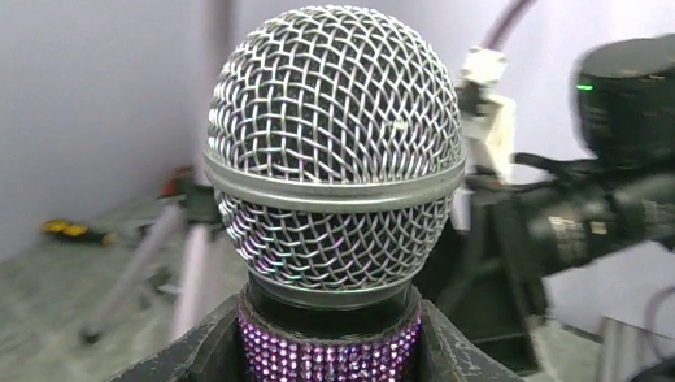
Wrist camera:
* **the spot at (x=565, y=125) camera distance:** 0.68 m
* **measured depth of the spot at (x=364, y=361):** 0.09 m
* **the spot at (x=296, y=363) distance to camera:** 0.09 m
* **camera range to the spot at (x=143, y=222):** 0.79 m
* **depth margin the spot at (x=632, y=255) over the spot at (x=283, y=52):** 0.61 m
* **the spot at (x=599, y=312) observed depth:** 0.76 m
